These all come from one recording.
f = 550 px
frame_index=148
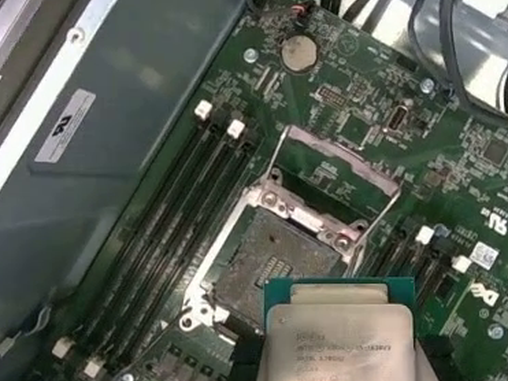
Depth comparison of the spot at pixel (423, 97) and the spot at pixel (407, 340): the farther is the spot at pixel (423, 97).
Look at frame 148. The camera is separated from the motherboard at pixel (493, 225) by 0.291m.
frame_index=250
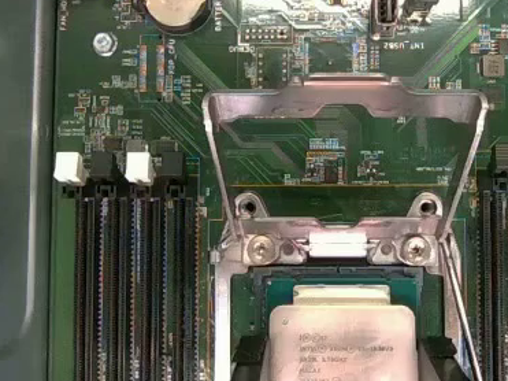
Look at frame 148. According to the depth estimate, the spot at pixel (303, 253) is 0.300m from the camera.
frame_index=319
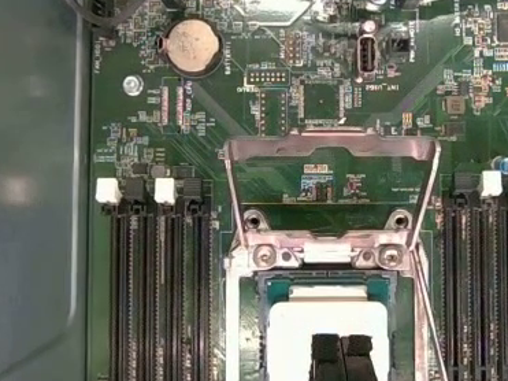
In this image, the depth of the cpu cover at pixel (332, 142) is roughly 0.202m.
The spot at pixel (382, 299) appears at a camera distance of 0.198m.
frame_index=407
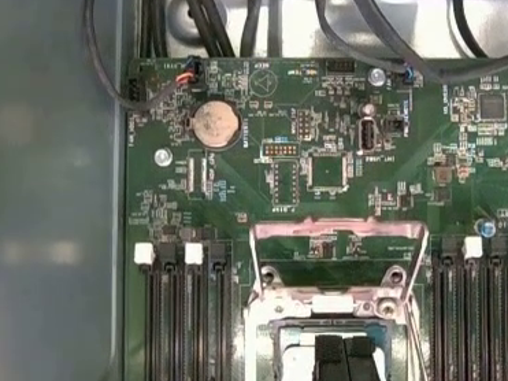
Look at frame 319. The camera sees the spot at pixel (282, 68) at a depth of 0.206m.
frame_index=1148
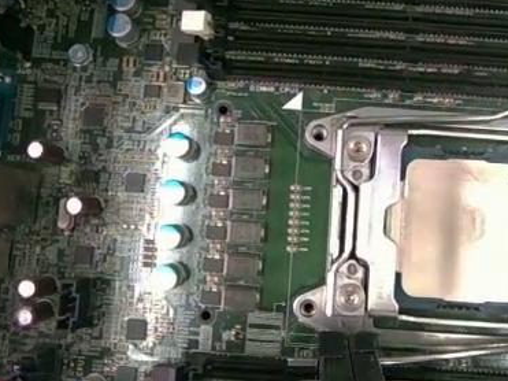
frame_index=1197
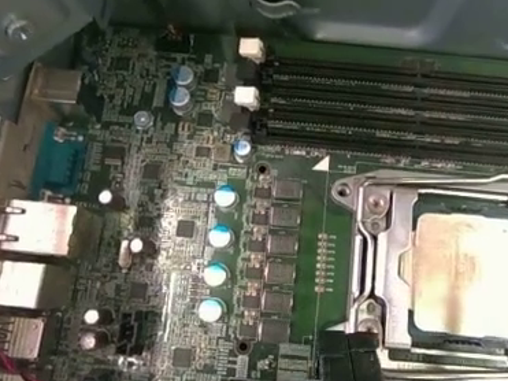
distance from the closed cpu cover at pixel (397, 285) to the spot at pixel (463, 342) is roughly 0.031m
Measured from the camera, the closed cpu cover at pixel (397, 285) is 0.197m away.
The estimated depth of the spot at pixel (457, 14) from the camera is 0.193m.
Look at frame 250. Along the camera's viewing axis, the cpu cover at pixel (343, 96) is 0.113m out.
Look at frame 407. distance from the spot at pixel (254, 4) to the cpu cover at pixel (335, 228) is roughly 0.111m
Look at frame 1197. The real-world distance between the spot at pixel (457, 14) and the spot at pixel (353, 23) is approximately 0.043m.
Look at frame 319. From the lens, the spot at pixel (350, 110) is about 0.204m away.
